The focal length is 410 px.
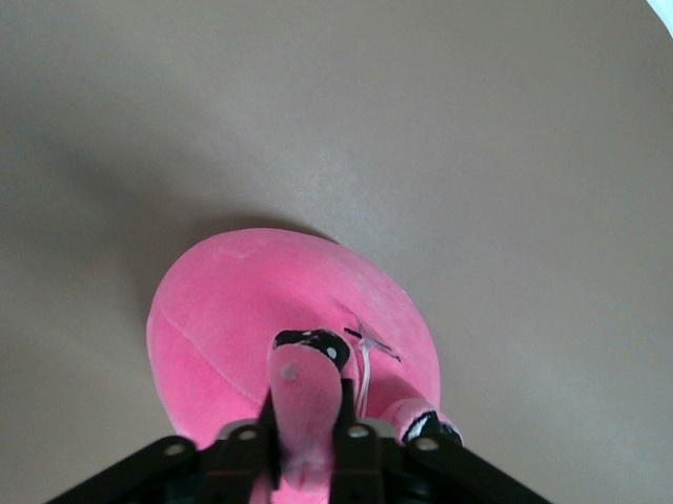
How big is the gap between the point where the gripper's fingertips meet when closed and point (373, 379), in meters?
0.030

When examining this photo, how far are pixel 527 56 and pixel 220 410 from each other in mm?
315

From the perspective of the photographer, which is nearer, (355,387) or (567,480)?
(355,387)

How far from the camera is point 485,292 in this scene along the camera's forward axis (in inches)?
13.20

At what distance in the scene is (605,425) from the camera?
15.70 inches

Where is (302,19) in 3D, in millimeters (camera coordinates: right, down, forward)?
(-24, -152, 261)

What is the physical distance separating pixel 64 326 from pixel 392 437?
24.5cm

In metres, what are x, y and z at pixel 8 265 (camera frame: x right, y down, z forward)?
(-0.208, 0.007, 0.253)

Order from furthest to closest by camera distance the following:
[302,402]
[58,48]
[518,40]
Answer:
[518,40], [58,48], [302,402]

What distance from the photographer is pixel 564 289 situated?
353 millimetres

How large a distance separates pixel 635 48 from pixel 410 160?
206 millimetres

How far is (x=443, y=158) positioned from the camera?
0.303 m

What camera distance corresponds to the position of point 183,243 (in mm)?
275

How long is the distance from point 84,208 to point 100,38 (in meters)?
0.103

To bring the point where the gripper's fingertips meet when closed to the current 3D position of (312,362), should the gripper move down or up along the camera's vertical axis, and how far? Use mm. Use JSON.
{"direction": "up", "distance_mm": 22}

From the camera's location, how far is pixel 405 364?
20.2 cm

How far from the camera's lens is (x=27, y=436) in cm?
27.8

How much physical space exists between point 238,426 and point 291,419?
0.017 metres

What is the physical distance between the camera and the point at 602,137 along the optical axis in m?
0.329

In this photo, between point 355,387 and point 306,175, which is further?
point 306,175

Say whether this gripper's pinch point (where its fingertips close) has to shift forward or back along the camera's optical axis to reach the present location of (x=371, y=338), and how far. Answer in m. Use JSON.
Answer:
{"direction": "forward", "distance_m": 0.036}

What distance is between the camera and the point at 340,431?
0.121 metres

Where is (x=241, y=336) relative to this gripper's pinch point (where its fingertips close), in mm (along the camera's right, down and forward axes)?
(-36, -20, 29)

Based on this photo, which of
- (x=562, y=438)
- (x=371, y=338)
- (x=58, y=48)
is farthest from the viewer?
(x=562, y=438)

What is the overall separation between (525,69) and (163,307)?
0.983ft

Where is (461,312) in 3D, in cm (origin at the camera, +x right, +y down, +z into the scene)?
(10.0, 4.8, 33.4)

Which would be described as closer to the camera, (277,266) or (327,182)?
(277,266)
